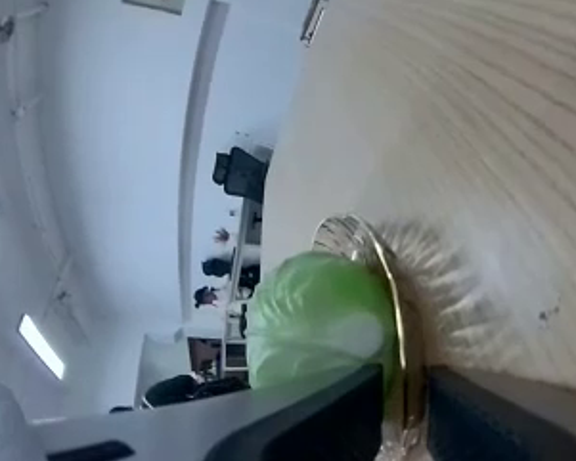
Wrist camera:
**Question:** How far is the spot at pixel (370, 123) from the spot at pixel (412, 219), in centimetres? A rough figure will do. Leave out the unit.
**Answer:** 10

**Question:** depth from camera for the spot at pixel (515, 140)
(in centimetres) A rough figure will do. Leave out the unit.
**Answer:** 7

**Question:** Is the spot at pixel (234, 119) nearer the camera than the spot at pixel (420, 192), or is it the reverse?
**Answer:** spot at pixel (420, 192)

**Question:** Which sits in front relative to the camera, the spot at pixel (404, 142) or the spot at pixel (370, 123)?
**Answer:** spot at pixel (404, 142)

